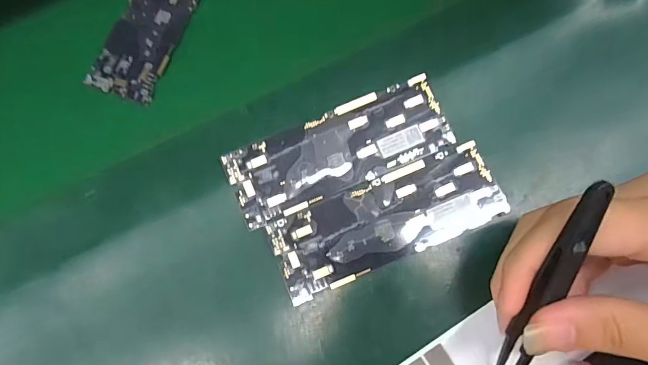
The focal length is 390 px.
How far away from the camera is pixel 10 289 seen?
0.21 metres

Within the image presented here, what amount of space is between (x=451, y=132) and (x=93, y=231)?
0.681 feet

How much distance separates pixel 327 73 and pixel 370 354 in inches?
6.12

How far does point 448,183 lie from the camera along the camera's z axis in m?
0.22

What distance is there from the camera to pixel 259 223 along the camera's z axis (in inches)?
8.46

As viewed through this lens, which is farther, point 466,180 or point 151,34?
point 151,34

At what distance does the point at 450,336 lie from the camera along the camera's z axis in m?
0.20

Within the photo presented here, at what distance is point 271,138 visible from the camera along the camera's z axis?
221 millimetres

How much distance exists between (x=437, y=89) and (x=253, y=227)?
0.426 feet

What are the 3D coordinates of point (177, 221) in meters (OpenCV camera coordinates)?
(-0.082, 0.022, 0.221)

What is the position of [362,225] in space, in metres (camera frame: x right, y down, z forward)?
(0.021, 0.023, 0.213)

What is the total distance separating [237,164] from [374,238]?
0.281 ft

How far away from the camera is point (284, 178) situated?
0.716 feet

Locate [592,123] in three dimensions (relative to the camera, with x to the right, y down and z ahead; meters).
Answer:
(0.151, -0.033, 0.222)

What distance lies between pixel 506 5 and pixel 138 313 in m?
0.28

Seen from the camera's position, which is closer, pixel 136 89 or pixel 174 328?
pixel 174 328

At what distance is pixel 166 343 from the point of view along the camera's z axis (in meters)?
0.21

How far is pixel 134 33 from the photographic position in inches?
9.96

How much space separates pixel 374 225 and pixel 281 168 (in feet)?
0.20

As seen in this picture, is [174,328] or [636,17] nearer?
[174,328]

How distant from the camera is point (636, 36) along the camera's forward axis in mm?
229
